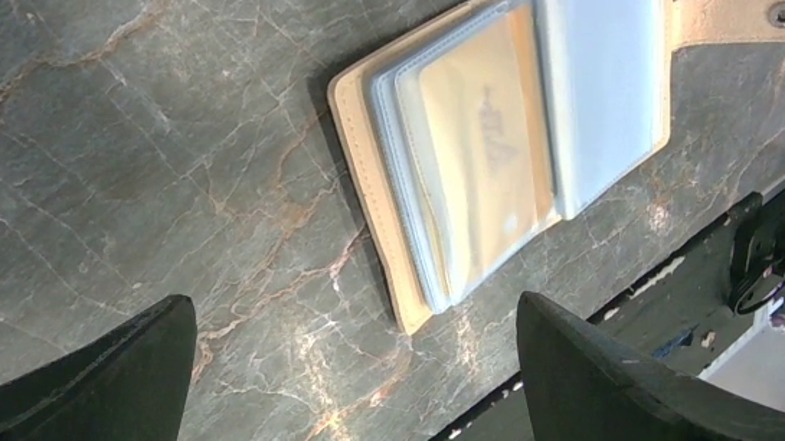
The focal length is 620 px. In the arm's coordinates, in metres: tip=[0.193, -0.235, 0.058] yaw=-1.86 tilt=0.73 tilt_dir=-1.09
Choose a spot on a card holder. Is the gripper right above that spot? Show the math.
Card holder: at (501, 111)
Spot straight below the gripper: (263, 235)
Error right in the picture ≈ 0.084 m
Error up in the picture ≈ 0.030 m
Picture right, in the arm's axes = (cos(yaw), sin(yaw)) = (cos(-1.86), sin(-1.86)) = (-0.285, -0.958)
Picture up, in the arm's axes = (-sin(yaw), cos(yaw)) = (0.958, -0.285)
Move = error right * picture right + error up * picture up = 0.084 * (-0.285, -0.958) + 0.030 * (0.958, -0.285) = (0.005, -0.089) m
Target = tip + move = (0.193, -0.235) + (0.005, -0.089) = (0.198, -0.324) m
Length of the move = sqrt(0.005^2 + (-0.089)^2) = 0.089 m
Lined up (within 0.02 m)? 0.089 >= 0.02, so no
